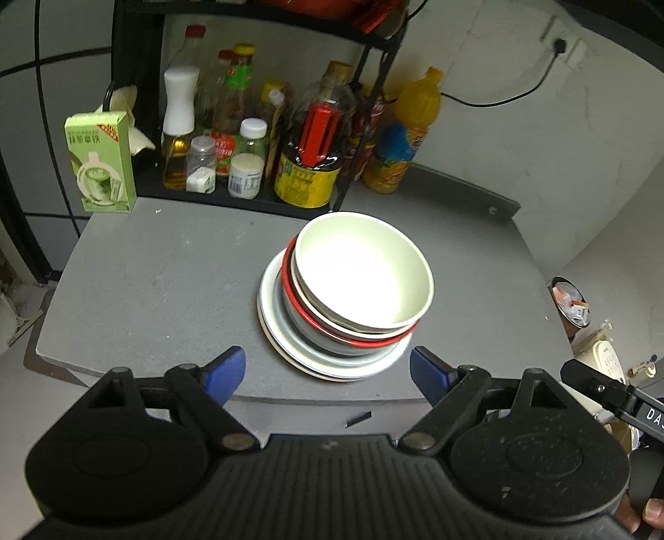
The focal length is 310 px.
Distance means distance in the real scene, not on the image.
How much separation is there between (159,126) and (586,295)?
147.7 centimetres

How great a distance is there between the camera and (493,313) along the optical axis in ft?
1.681

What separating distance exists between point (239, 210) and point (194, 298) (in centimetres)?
17.5

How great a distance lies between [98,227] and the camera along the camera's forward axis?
368 mm

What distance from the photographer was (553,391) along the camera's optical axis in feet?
0.241

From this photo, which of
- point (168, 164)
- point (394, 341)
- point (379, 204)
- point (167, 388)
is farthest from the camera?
point (379, 204)

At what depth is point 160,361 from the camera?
30.2cm

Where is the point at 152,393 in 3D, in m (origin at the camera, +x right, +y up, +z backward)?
(-0.056, -0.037, -0.080)

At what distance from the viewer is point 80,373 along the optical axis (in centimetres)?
26.9

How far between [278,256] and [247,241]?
8.3 cm

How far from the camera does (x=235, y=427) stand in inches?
2.53

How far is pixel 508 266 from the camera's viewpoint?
61.8 cm

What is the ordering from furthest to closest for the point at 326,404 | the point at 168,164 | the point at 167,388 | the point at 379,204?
1. the point at 379,204
2. the point at 168,164
3. the point at 326,404
4. the point at 167,388

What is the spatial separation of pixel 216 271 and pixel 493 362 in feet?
1.476

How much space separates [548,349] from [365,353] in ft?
1.491

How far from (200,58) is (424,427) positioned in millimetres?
536

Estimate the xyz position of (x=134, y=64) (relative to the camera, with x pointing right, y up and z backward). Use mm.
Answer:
(-339, 365, -356)

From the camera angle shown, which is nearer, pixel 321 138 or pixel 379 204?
pixel 321 138

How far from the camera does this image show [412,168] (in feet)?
2.129

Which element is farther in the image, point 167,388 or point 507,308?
point 507,308

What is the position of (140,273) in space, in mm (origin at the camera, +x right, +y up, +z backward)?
(-252, 3, -354)

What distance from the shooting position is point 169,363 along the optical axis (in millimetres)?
304

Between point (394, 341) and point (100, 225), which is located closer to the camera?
point (394, 341)
